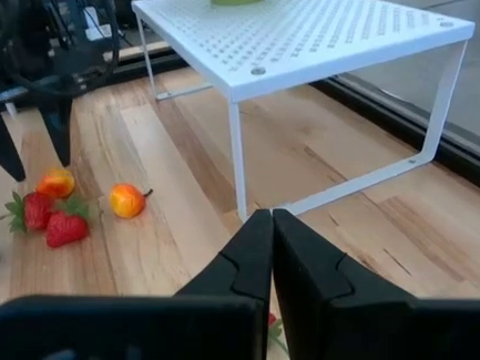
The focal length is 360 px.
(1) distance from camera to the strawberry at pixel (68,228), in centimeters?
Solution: Close to 30.3 centimeters.
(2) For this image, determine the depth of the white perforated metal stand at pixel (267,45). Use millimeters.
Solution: 284 millimeters from the camera.
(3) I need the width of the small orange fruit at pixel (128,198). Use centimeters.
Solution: 3.2 centimeters or so.
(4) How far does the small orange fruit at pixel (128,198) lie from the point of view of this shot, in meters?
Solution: The small orange fruit at pixel (128,198) sits about 0.327 meters away.
